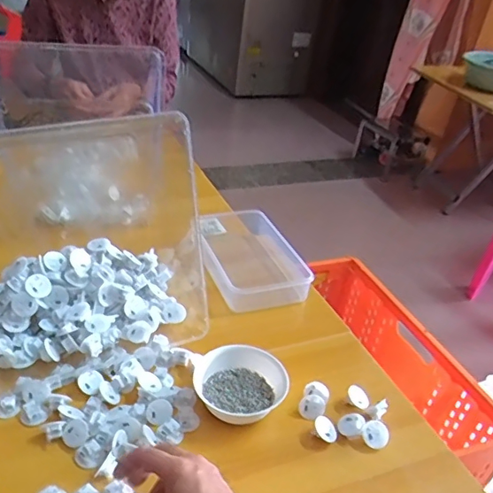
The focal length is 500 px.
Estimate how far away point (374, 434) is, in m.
0.61
